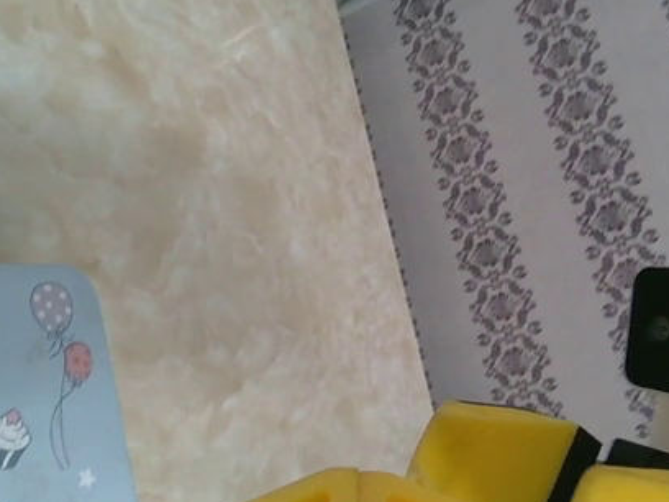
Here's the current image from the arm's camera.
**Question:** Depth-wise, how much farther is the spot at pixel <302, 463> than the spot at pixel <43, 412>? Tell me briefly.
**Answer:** 9.0 in, approximately.

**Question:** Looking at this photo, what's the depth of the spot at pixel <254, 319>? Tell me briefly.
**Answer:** Approximately 16.9 in.

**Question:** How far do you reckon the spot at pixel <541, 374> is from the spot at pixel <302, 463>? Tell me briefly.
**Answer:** roughly 13.0 in

